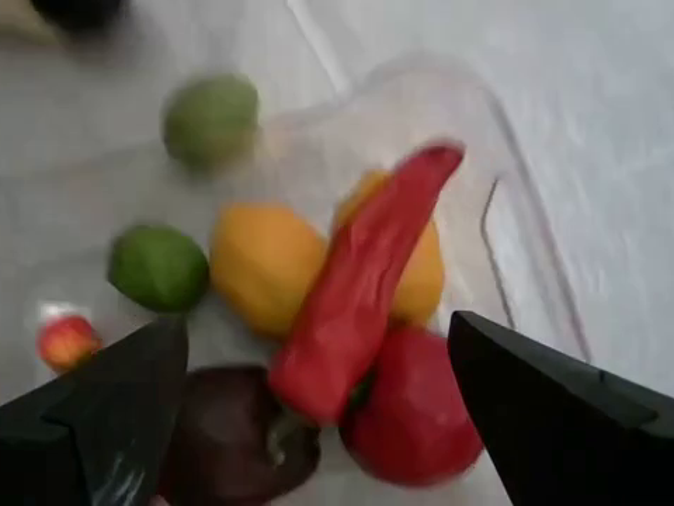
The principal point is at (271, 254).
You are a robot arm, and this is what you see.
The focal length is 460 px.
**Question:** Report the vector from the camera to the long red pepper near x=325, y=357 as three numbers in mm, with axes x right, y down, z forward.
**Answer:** (18, 37, 168)

